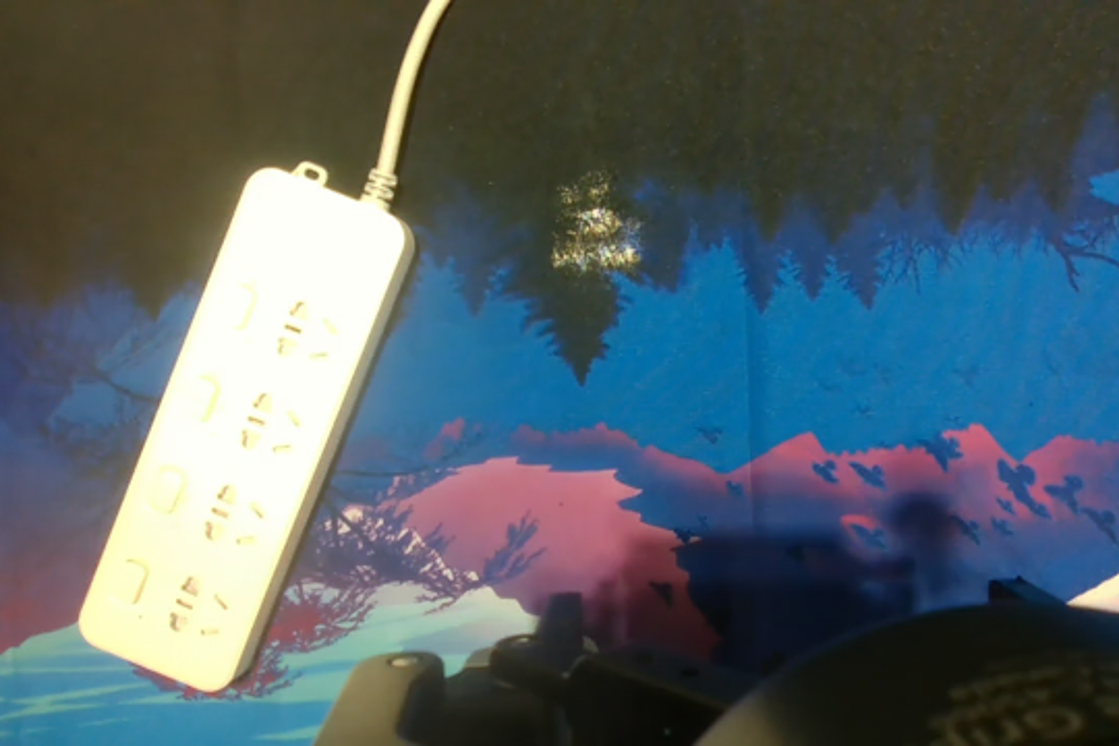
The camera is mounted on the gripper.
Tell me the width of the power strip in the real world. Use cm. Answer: 7
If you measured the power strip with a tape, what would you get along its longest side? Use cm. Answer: 22
